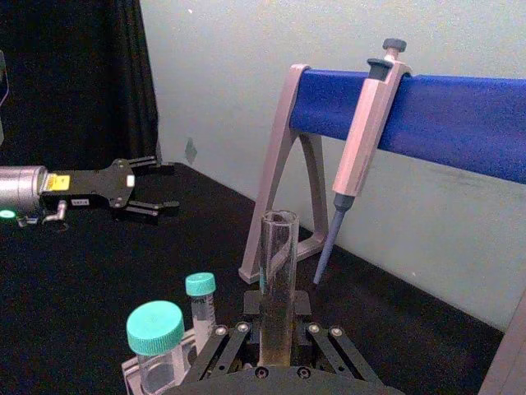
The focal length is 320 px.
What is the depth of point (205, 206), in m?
0.649
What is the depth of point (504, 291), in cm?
35.7
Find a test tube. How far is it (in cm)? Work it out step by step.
Pixel: (280, 225)
Opposite edges: (259, 287), (295, 288)
Span in the image = sqrt((295 - 259)**2 + (288 - 287)**2) = 36 px
Actual span ~ 1.5 cm
Distance from the camera = focal length * actual span / span in the image = 320 * 1.5 / 36 = 13.3 cm
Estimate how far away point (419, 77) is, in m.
0.271
